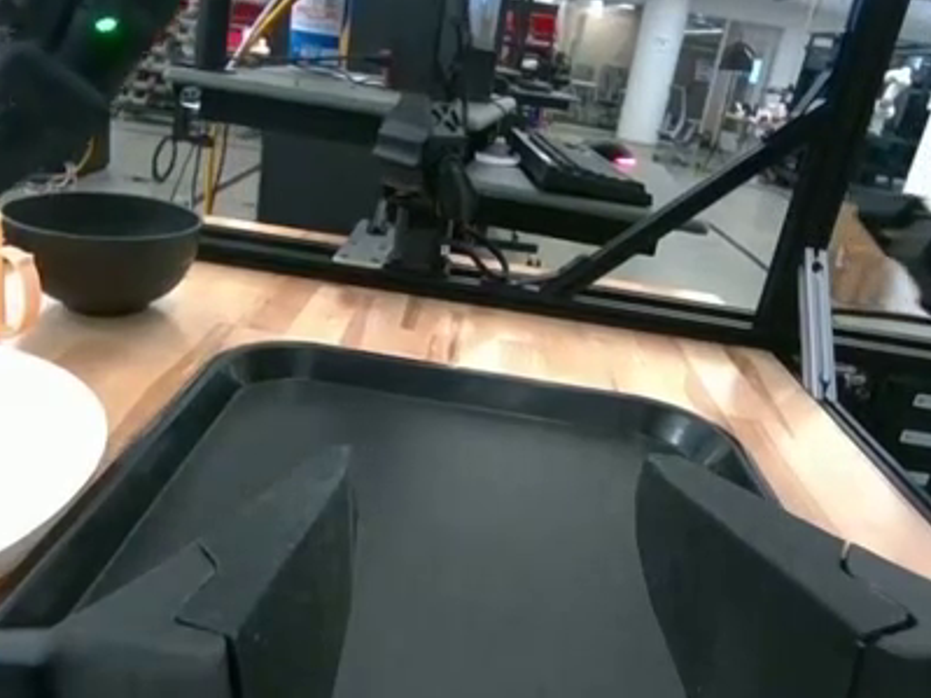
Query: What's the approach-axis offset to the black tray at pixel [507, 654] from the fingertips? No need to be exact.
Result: 7 inches
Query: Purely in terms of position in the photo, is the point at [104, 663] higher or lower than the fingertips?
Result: lower
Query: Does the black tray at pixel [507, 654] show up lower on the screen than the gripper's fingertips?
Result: yes
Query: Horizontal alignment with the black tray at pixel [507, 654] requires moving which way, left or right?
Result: right
